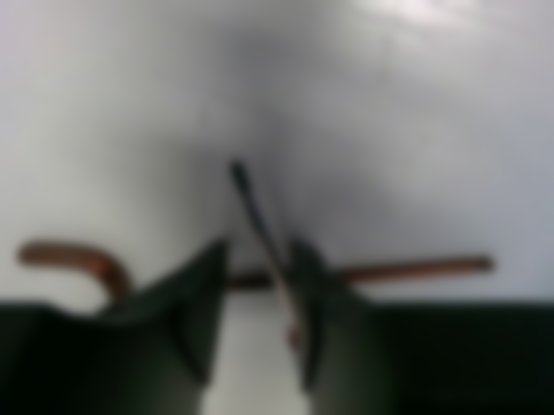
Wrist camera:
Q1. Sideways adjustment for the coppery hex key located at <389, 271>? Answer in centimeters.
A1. Right: 5.9 cm

